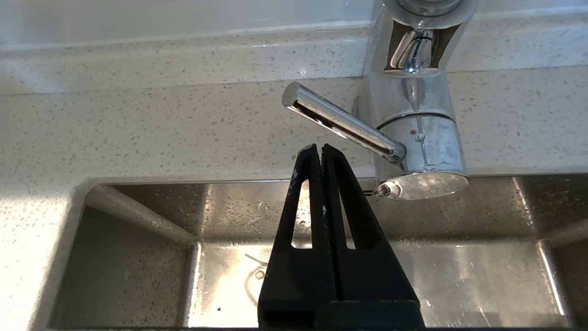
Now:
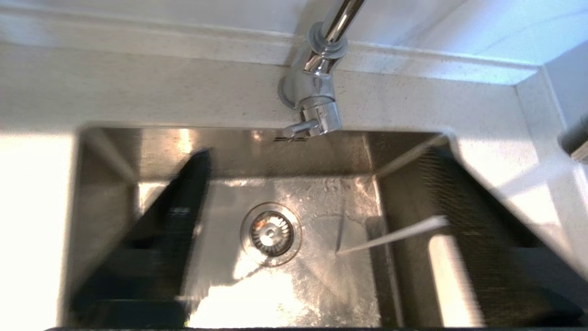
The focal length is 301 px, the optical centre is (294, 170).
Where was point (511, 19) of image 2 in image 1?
out of view
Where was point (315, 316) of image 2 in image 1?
out of view
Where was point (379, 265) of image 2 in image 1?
out of view
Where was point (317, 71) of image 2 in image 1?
[411, 67]
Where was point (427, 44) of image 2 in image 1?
out of view
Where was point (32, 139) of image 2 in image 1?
out of view
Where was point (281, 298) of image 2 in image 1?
out of view
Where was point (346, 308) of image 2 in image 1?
out of view
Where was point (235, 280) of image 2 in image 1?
out of view
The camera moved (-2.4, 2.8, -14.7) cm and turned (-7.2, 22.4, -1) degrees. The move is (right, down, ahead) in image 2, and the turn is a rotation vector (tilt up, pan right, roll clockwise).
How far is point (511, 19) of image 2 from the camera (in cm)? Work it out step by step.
In image 1: out of view, so can't triangulate
Depth by eye ~ 34.8 cm
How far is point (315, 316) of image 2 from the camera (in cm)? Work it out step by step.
In image 1: out of view, so can't triangulate
Depth by eye ~ 55.6 cm
